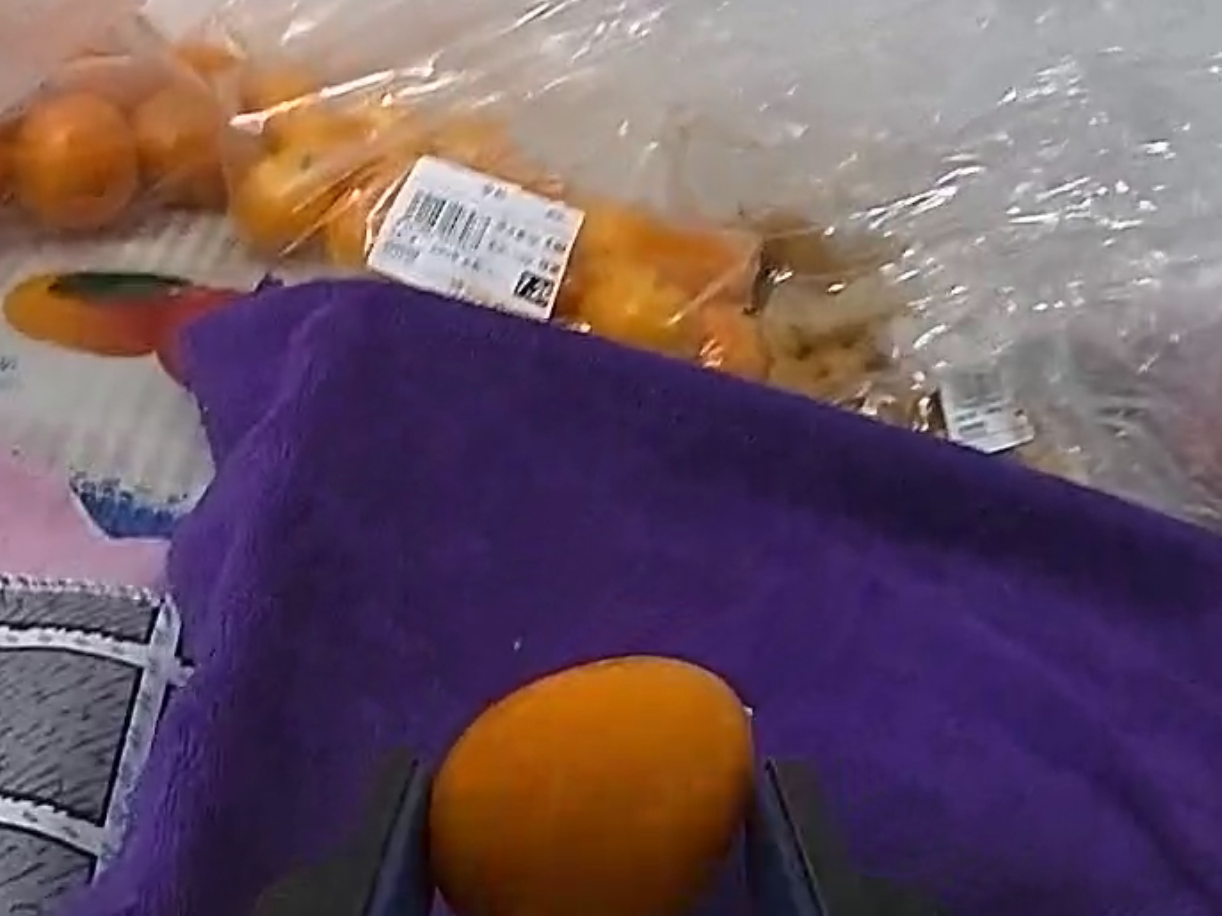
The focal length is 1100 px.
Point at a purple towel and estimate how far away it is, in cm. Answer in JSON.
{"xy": [1164, 788], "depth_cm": 24.9}
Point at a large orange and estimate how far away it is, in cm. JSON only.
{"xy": [591, 804], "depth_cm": 10.5}
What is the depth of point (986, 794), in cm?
23.3
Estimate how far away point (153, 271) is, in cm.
28.6
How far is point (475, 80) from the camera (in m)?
0.296
